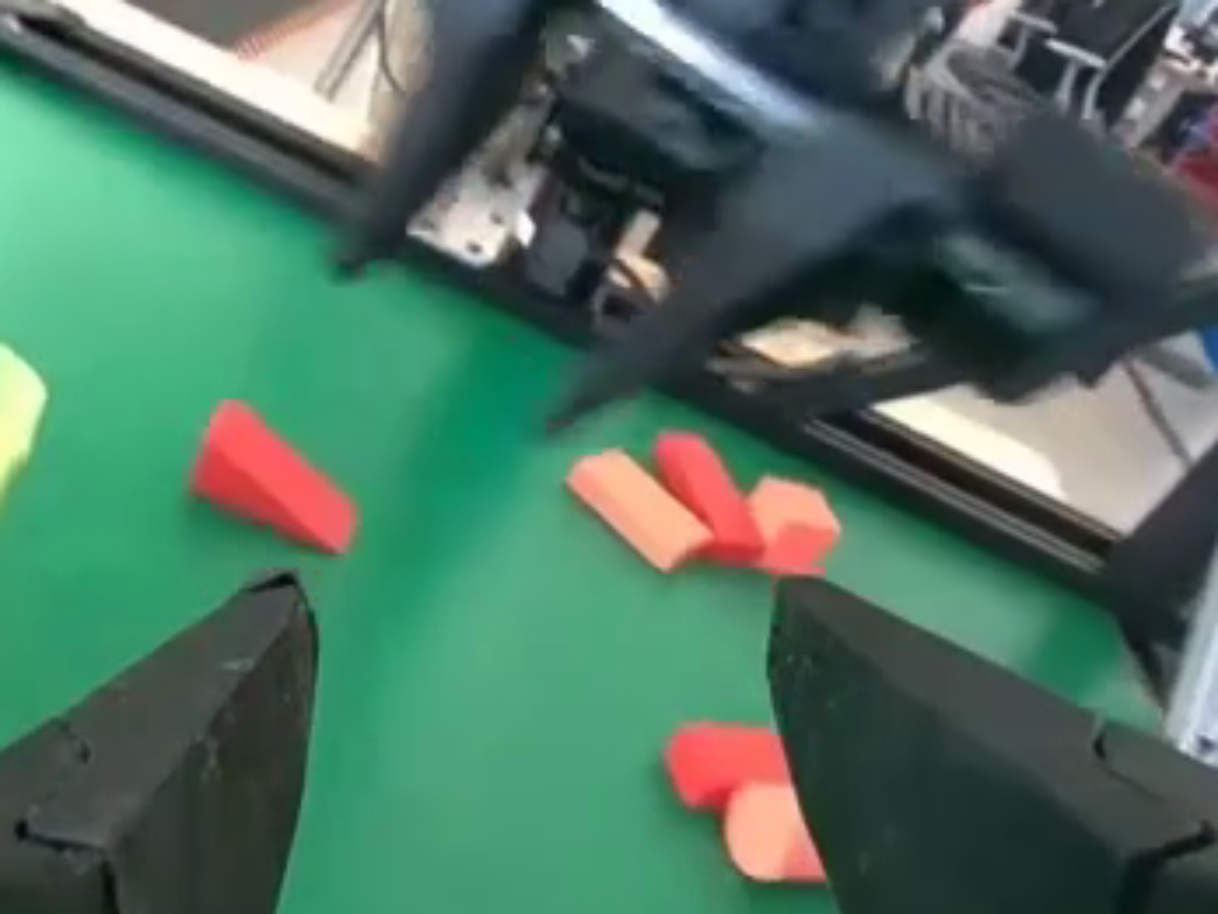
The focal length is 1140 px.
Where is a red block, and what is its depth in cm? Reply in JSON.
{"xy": [260, 478], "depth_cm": 40.0}
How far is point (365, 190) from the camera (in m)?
0.22
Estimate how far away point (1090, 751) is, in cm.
7.0
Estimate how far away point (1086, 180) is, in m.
0.19
